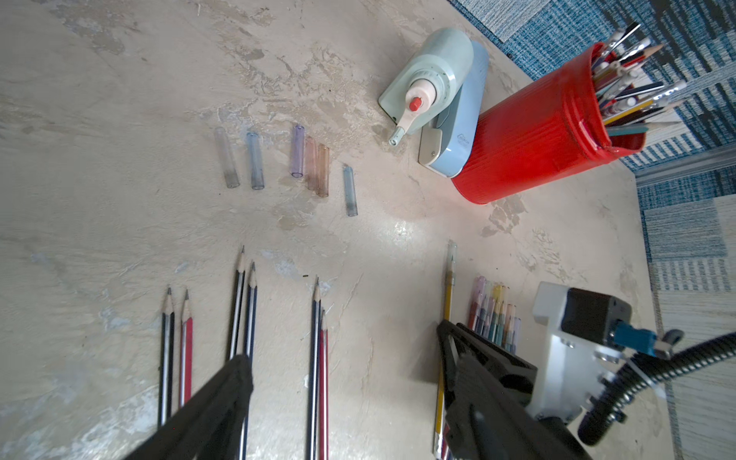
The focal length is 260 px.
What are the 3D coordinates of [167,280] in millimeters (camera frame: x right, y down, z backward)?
(-129, 37, -176)

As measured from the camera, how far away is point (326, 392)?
207 millimetres

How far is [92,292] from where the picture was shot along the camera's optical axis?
159 millimetres

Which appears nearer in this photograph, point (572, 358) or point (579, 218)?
point (572, 358)

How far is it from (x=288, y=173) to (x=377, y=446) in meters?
0.233

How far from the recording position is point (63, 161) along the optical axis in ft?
0.539

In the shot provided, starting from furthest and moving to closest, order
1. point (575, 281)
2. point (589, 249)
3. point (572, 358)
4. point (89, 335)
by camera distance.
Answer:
point (589, 249) → point (575, 281) → point (572, 358) → point (89, 335)

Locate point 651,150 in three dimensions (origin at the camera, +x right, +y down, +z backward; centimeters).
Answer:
(70.5, -16.1, -61.1)

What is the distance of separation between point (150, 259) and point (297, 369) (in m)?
0.129

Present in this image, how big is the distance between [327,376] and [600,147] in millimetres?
287

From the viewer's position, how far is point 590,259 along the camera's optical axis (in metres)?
0.452

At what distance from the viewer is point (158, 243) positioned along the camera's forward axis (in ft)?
0.584

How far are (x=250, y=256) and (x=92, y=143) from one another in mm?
124

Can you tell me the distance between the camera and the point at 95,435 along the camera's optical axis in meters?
0.148

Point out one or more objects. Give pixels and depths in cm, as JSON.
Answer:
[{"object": "pale green sharpener", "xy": [434, 75], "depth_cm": 23.5}, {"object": "red cup", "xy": [529, 131], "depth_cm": 24.5}]

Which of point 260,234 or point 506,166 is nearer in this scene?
point 260,234

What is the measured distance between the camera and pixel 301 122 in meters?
0.247

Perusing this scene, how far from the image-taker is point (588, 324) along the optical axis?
17.4 centimetres
